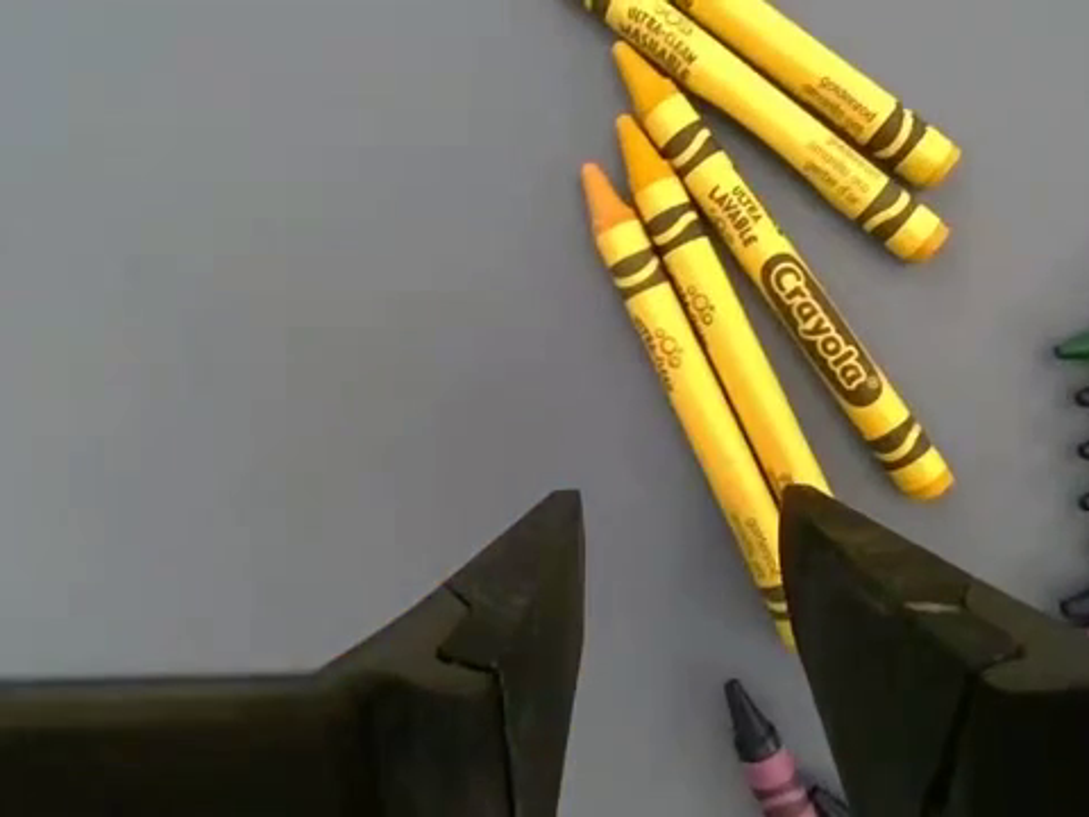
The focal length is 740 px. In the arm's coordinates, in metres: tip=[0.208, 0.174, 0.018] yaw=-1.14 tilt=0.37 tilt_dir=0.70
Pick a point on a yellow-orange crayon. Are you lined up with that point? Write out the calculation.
Yellow-orange crayon: pixel (738, 486)
Where the gripper would land: (683, 510)
Offset right in the picture ≈ 0.009 m
Offset up in the picture ≈ 0.006 m
Picture right, in the arm's axes = (cos(yaw), sin(yaw)) = (cos(-1.14), sin(-1.14)) = (0.418, -0.909)
Picture up, in the arm's axes = (-sin(yaw), cos(yaw)) = (0.909, 0.418)
Move = offset right × picture right + offset up × picture up = 0.009 × (0.418, -0.909) + 0.006 × (0.909, 0.418) = (0.009, -0.006) m
Target = tip + move = (0.208, 0.174) + (0.009, -0.006) = (0.217, 0.168) m
Length of the move = √(0.009² + (-0.006)²) = 0.011 m
Lined up (within 0.02 m)? 0.011 < 0.02, so yes
